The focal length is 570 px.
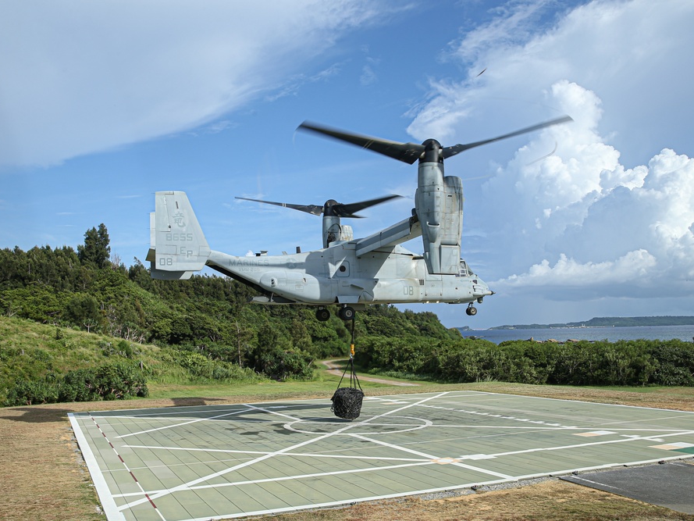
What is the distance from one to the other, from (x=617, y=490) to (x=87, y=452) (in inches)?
403

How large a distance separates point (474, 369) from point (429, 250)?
78.9 ft

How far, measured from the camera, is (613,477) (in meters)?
9.42

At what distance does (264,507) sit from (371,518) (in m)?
1.62

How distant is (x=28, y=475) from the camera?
10.1 meters

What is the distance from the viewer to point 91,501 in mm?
8326

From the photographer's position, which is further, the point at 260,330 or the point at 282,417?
the point at 260,330

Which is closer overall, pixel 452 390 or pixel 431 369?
pixel 452 390

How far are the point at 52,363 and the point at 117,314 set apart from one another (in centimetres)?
2190

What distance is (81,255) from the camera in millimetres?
71365

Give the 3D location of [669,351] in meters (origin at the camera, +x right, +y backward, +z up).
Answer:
(18.32, -31.89, -5.19)

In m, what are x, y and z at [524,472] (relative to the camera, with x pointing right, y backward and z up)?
(3.08, -9.79, -3.69)

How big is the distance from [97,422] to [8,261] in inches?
2044

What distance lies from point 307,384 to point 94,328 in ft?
67.0

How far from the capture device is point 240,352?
42.6 meters

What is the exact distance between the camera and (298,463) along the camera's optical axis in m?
10.9

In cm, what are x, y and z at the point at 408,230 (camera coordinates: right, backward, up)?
(179, -1642, 86)

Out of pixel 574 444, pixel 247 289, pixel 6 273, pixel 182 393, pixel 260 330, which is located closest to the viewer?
pixel 574 444

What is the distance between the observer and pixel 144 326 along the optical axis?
5383 centimetres

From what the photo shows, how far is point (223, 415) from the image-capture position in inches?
734

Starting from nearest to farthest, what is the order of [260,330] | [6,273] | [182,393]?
[182,393] → [260,330] → [6,273]

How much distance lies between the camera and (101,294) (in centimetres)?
5848

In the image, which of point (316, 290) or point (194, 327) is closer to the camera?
point (316, 290)
